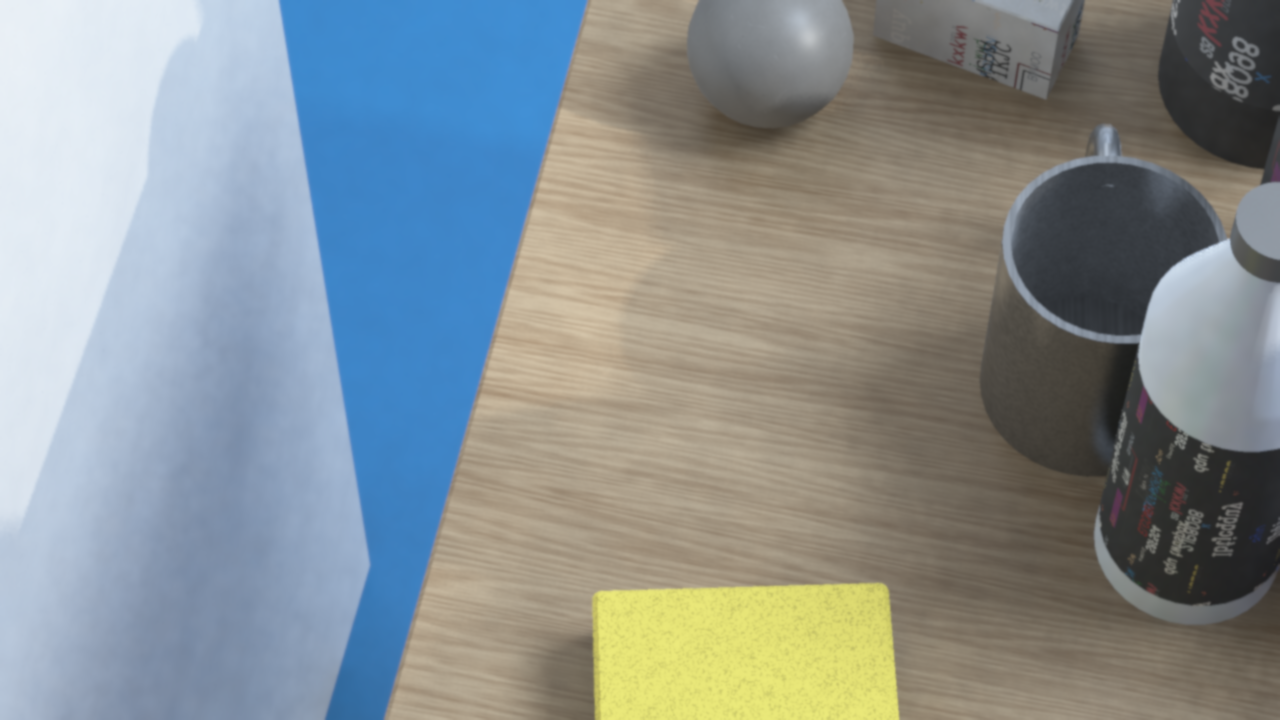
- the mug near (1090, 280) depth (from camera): 1.23 metres
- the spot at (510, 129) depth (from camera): 2.32 metres
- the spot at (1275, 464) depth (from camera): 1.07 metres
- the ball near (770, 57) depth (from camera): 1.23 metres
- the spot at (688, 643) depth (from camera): 1.13 metres
